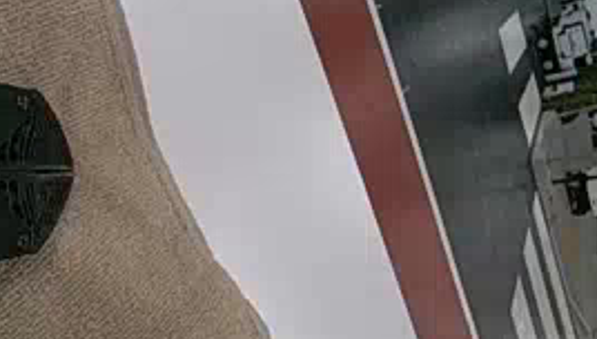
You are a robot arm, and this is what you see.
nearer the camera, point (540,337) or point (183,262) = Point (183,262).
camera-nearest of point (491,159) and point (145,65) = Point (145,65).
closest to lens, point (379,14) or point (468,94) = Point (379,14).
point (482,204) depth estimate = 4.02 m.
